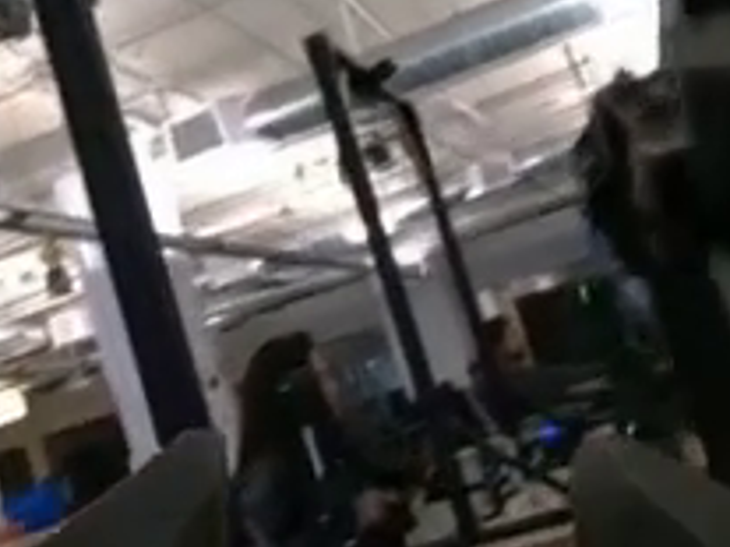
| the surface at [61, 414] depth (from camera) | 5.94 metres |
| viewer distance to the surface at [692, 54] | 0.37 metres |
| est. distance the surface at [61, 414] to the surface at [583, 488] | 6.10 metres |
